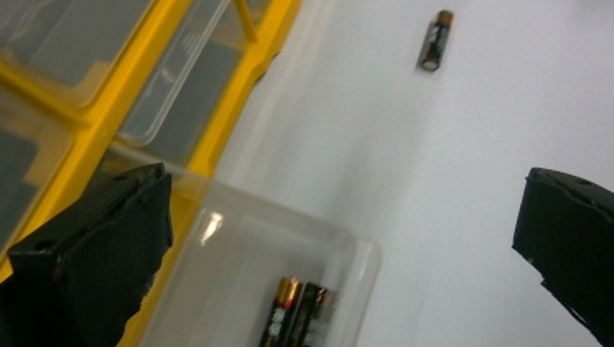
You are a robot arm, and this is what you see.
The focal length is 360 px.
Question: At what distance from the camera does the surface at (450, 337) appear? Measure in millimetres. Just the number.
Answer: 218

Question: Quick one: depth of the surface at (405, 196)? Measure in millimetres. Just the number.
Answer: 247

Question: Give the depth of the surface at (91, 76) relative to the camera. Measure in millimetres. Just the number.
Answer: 143

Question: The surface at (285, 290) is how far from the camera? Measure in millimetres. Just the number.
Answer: 206

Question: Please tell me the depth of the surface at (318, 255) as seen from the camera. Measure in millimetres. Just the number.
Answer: 239

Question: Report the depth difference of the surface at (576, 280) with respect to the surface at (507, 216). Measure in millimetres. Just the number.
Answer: -164

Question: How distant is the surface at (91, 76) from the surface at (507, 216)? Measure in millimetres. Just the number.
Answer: 250

